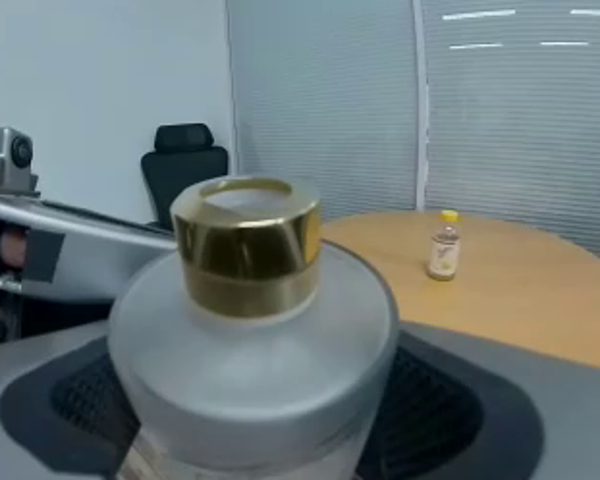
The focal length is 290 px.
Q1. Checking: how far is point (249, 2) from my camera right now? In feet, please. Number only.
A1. 4.2

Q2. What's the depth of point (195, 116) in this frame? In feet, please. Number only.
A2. 5.3

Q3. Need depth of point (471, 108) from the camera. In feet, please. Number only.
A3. 3.4

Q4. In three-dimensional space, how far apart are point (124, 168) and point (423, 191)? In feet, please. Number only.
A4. 5.0

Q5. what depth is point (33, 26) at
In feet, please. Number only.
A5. 2.5

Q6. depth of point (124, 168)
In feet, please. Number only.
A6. 4.5

